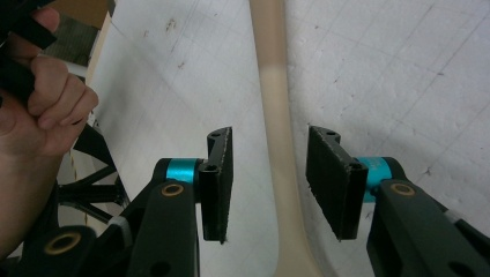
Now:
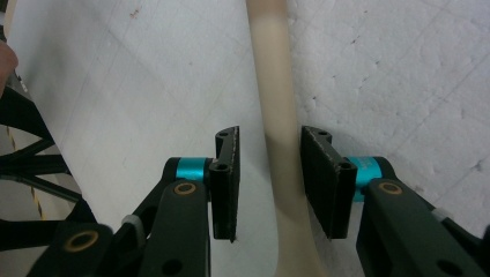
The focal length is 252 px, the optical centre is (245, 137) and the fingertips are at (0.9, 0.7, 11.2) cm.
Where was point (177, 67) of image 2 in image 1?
[210, 104]
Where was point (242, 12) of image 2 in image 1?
[257, 62]
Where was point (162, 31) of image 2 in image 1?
[200, 78]
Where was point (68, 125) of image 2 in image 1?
[127, 151]
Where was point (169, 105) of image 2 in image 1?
[203, 133]
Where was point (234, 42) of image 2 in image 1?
[251, 84]
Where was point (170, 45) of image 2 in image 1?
[205, 88]
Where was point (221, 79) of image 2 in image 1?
[241, 111]
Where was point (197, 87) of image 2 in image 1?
[223, 118]
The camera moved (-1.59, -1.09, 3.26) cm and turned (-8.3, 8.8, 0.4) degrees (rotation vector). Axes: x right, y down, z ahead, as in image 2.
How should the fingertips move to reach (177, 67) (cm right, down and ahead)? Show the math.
Match in image 1: (210, 104)
Lens distortion: small
With the camera's turn undone = (210, 104) rotated by (8.3, -8.8, -0.4) degrees = (167, 64)
Shift in x = 167 - 177 = -10 px
Pixels from centre = 167 - 245 = -78 px
Depth = (focal length · move right - pixels from centre · move ahead) / shift = (252 · (-1.59) - (-78) · 3.26) / (-10) = (-400.68 - (-254.28)) / (-10) = -146.4 / (-10) = 14.6 cm
Right of the camera = (x - centre x) · depth / focal length = (177 - 245) · 14.6 / 252 = -3.9 cm
Down from the camera = (y - centre y) · depth / focal length = (67 - 137) · 14.6 / 252 = -4.1 cm
Offset = (right, down, depth) - fingertips = (-3.9, -4.1, 14.6) - (0.9, 0.7, 11.2) = (-4.8, -4.8, 3.4) cm
Between the fingers? no
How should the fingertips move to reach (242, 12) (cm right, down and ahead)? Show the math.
Match in image 1: (257, 62)
Lens distortion: small
With the camera's turn undone = (257, 62) rotated by (8.3, -8.8, -0.4) degrees = (217, 20)
Shift in x = 217 - 242 = -25 px
Pixels from centre = 217 - 245 = -28 px
Depth = (focal length · move right - pixels from centre · move ahead) / shift = (252 · (-1.59) - (-28) · 3.26) / (-25) = (-400.68 - (-91.28)) / (-25) = -309.4 / (-25) = 12.4 cm
Right of the camera = (x - centre x) · depth / focal length = (242 - 245) · 12.4 / 252 = -0.1 cm
Down from the camera = (y - centre y) · depth / focal length = (12 - 137) · 12.4 / 252 = -6.2 cm
Offset = (right, down, depth) - fingertips = (-0.1, -6.2, 12.4) - (0.9, 0.7, 11.2) = (-1.0, -6.9, 1.2) cm
Between the fingers? no
